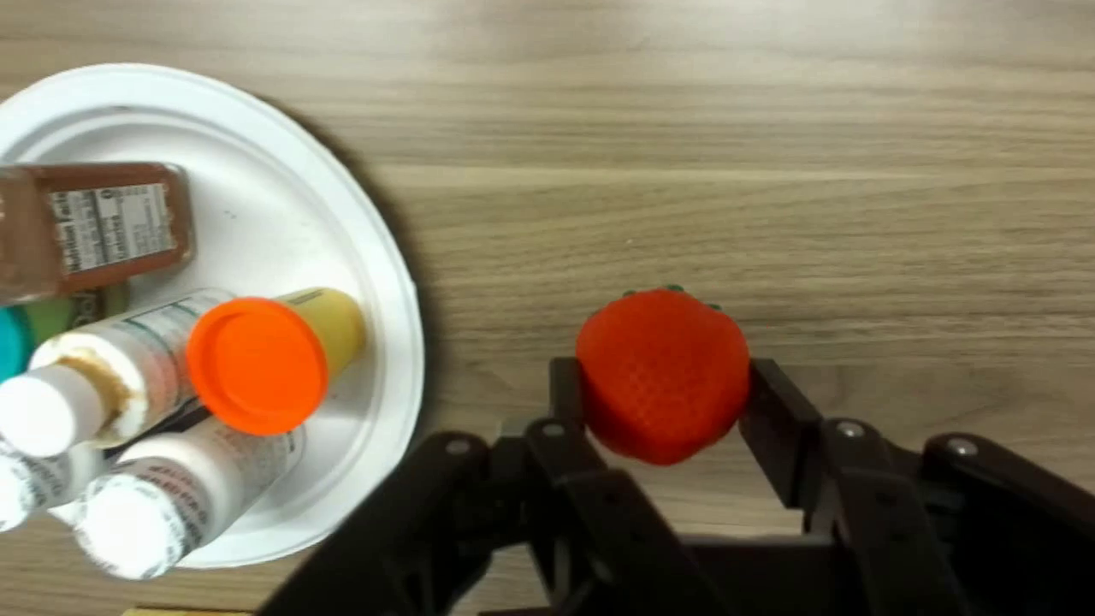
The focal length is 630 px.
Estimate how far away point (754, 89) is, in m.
0.238
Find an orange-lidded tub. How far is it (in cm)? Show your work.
Pixel: (257, 364)
Endpoints: (270, 299), (287, 432)
Apparent size = √((287 − 270)² + (432 − 299)²) = 134 px
Physical size ≈ 4.9 cm
Distance = focal length × physical size / apparent size = 630 × 4.9 / 134 = 23.0 cm
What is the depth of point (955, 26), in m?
0.226
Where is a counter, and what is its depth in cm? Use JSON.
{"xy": [813, 214], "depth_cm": 24.7}
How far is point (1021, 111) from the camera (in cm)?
23.1
